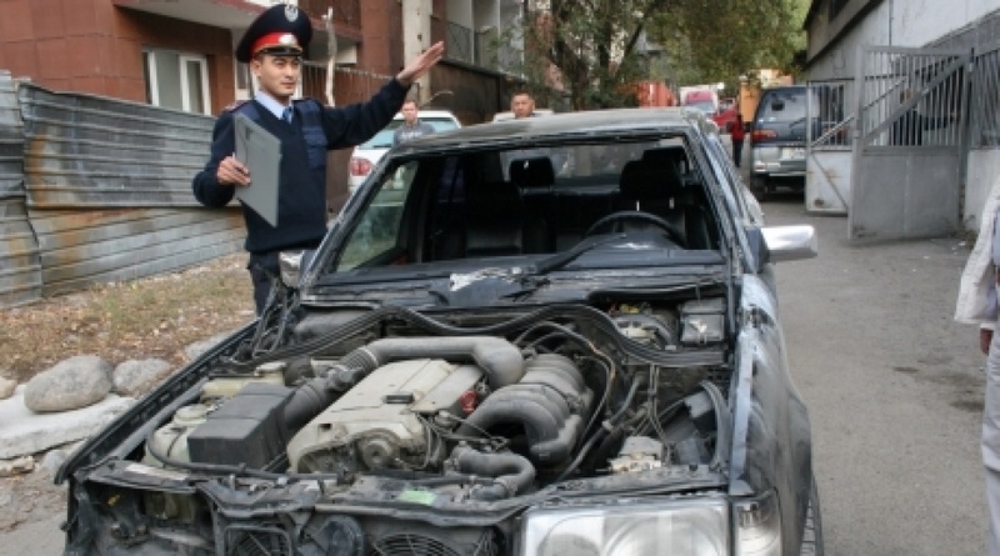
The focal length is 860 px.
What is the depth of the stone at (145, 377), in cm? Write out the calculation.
Endpoints: (112, 374), (172, 369)
Actual size ≈ 36.3 cm
Size in the image = √((172 − 112)² + (374 − 369)²) = 60 px
Depth = focal length × actual size / size in the image = 860 × 36.3 / 60 = 520.3 cm
